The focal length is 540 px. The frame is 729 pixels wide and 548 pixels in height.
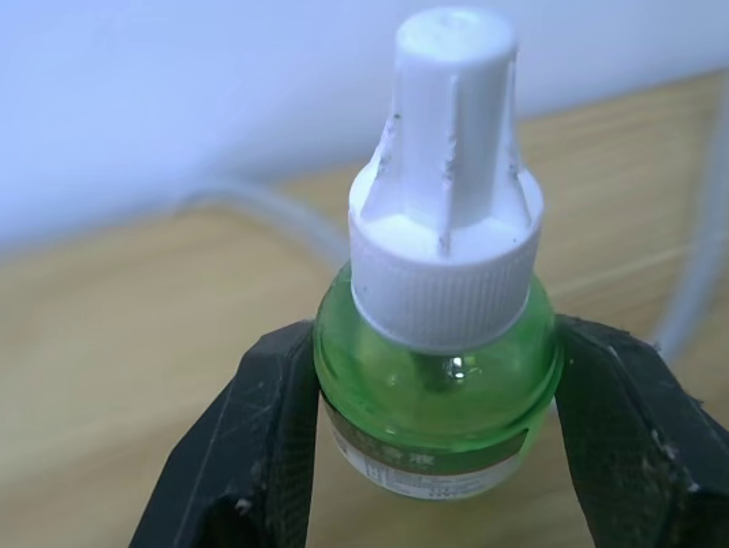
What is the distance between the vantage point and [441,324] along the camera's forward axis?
0.222 feet

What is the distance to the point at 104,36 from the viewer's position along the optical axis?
0.204 meters

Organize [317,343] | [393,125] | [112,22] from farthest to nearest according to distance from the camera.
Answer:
[112,22] > [317,343] > [393,125]

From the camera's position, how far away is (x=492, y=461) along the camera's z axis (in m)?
0.080

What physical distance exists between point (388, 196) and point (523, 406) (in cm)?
3.7

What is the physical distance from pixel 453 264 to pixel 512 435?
32 millimetres

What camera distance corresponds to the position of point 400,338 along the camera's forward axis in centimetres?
7.1

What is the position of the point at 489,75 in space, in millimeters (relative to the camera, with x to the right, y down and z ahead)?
(13, -20, 56)

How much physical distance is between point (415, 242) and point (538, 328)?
0.091 feet

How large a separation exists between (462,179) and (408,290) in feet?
0.048

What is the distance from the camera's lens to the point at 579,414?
8.0 cm

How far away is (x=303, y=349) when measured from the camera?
0.267 ft

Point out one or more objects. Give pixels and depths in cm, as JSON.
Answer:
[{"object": "small green liquid bottle", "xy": [437, 402], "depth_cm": 7.4}]

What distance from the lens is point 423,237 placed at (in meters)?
0.064

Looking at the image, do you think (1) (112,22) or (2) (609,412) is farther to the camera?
(1) (112,22)

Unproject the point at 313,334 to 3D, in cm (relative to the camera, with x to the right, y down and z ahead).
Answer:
(-0.8, 0.9, 8.6)

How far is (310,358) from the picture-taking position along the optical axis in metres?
0.083

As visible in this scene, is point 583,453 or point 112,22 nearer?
point 583,453
